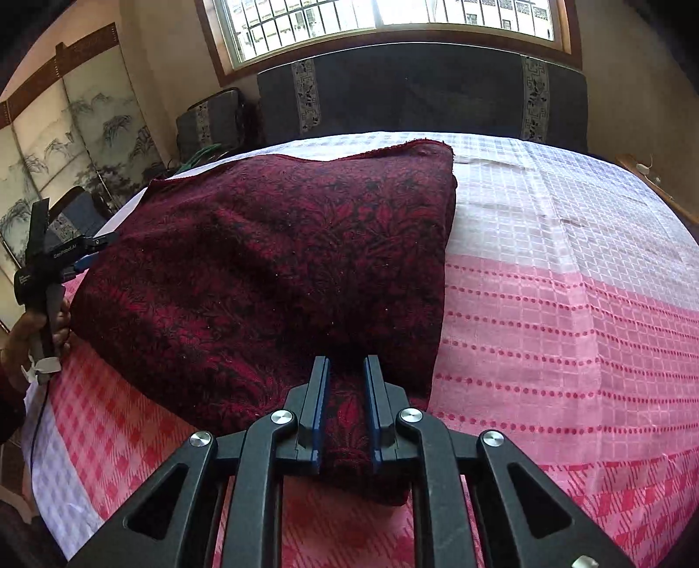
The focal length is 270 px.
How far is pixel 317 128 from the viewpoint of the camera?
1.096m

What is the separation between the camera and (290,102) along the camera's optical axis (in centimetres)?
104.3

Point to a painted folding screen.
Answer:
(65, 144)

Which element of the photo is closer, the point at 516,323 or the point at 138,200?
the point at 516,323

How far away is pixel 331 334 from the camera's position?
0.121m

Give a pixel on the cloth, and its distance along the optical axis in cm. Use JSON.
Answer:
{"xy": [271, 244], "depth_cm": 13.9}

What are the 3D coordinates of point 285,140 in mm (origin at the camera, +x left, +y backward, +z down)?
(327, -1182, -800)

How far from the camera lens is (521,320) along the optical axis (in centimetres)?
13.3

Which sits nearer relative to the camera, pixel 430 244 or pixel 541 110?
pixel 430 244

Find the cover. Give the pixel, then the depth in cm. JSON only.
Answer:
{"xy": [568, 306], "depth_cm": 13.0}

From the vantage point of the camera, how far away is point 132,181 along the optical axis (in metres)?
1.357

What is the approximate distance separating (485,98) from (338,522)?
1.203m

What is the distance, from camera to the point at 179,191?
0.798 feet

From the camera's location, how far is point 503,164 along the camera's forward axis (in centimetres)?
26.0

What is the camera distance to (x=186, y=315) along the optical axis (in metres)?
0.130

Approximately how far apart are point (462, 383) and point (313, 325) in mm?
78

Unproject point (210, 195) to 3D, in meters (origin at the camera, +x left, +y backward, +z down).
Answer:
(0.109, -0.180, -0.079)

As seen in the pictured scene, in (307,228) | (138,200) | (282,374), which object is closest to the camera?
(282,374)

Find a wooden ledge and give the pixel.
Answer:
(655,184)

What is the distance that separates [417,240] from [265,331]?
3.39 inches

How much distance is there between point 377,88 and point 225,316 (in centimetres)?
116.8
